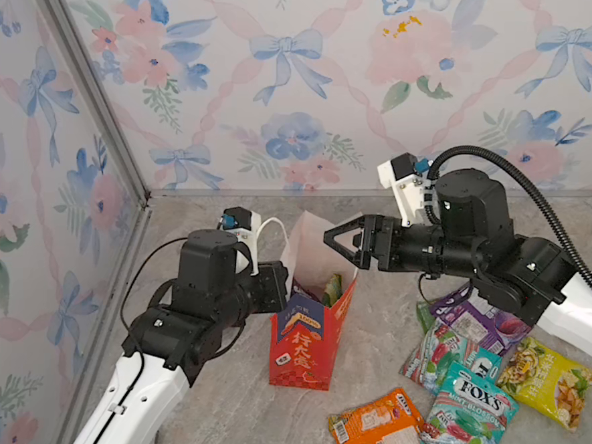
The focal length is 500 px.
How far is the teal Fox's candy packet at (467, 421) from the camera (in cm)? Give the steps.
Edges: (431, 405), (503, 437)
Actual size ≈ 13.2 cm
Size in the image = √((503 - 431)² + (437 - 405)²) = 79 px
Distance from the camera = focal length · actual size / size in the image = 500 · 13.2 / 79 = 83.5 cm
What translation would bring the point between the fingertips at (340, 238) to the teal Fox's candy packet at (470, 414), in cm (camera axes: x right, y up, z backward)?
21.8, -29.8, -18.0
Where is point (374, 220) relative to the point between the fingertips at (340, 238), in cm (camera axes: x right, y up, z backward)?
4.2, 1.9, 8.9
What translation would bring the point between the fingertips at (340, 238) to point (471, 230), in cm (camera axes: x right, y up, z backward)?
14.2, 0.6, 14.6
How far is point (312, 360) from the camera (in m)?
0.856
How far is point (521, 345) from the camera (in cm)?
95.8
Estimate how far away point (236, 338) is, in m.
0.669
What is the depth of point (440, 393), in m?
0.880
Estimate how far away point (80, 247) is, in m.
1.006
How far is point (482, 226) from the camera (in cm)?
51.2
